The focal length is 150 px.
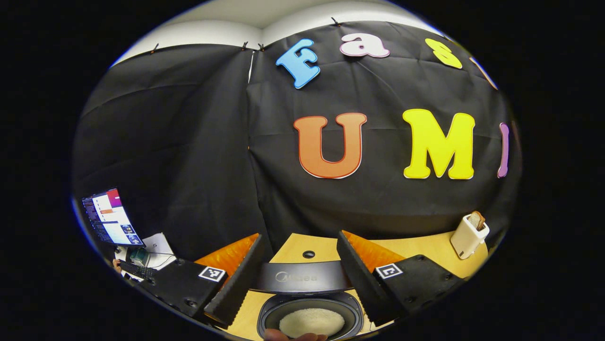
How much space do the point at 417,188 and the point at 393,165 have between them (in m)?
0.141

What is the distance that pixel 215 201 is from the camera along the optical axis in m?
0.657

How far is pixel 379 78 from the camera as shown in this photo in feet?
1.306

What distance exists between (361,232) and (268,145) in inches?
25.39

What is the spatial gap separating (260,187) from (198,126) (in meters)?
0.480

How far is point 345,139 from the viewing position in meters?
0.554

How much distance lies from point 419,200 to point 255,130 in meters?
0.822

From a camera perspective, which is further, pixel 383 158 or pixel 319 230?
pixel 319 230

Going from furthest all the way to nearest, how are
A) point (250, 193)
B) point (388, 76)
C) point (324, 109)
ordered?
point (250, 193) > point (324, 109) > point (388, 76)

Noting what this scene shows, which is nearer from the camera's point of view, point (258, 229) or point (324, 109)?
point (324, 109)

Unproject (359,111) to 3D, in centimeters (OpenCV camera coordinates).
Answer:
(22.0, -26.0, 49.4)

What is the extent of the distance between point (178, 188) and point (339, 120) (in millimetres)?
801

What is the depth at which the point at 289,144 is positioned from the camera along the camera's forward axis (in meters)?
0.672

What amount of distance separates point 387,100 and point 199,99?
32.07 inches

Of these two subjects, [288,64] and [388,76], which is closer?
[388,76]

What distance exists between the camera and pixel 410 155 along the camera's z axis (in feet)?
1.392

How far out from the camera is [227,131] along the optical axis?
25.91 inches

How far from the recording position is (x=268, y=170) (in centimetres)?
71.3

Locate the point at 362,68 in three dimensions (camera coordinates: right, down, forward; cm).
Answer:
(23.9, -45.7, 41.9)

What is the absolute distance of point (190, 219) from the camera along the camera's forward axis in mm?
575

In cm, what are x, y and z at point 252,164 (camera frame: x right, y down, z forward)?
(-25.7, -4.6, 75.6)

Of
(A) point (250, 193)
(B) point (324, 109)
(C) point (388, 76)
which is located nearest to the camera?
(C) point (388, 76)

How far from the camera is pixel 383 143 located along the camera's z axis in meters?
0.477
